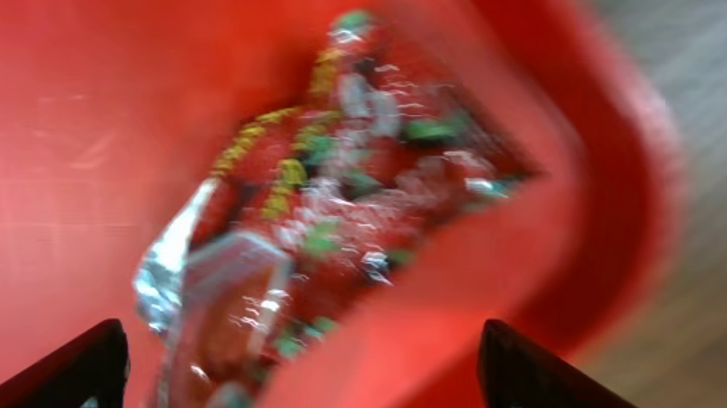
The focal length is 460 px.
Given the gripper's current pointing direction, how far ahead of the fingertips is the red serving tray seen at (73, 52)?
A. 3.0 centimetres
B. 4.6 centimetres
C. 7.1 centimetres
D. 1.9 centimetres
B. 4.6 centimetres
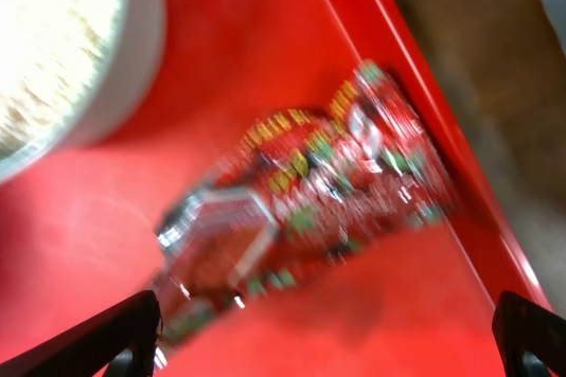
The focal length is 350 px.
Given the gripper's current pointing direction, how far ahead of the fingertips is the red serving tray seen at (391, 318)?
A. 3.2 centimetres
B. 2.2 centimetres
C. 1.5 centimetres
A. 3.2 centimetres
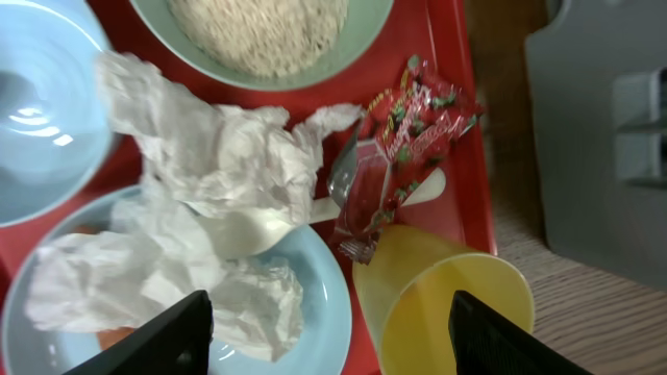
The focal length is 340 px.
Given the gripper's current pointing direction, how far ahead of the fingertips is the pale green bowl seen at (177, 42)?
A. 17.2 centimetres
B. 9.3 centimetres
B. 9.3 centimetres
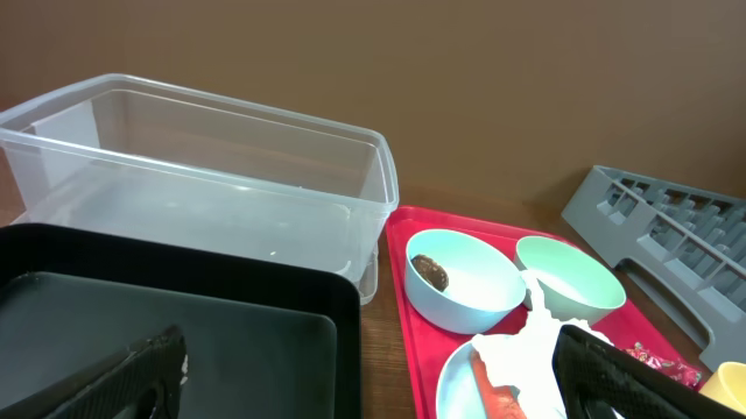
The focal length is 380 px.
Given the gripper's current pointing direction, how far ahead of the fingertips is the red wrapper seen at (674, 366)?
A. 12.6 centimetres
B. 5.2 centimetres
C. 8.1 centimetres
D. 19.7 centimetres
D. 19.7 centimetres
